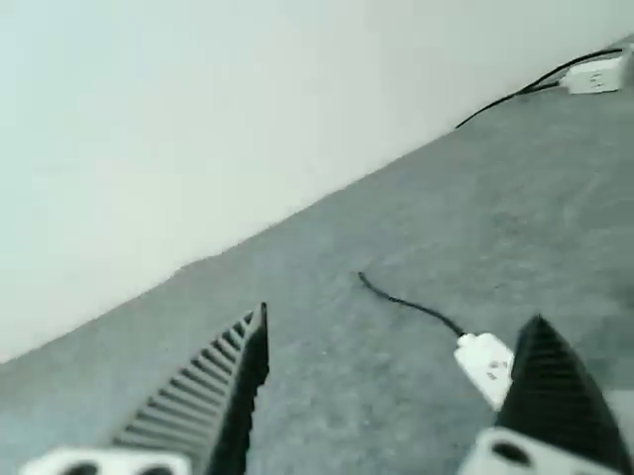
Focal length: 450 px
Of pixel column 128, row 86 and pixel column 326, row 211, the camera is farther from pixel column 326, row 211.
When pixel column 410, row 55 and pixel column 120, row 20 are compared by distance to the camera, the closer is pixel column 120, row 20.
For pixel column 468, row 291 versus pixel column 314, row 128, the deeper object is pixel column 314, row 128.
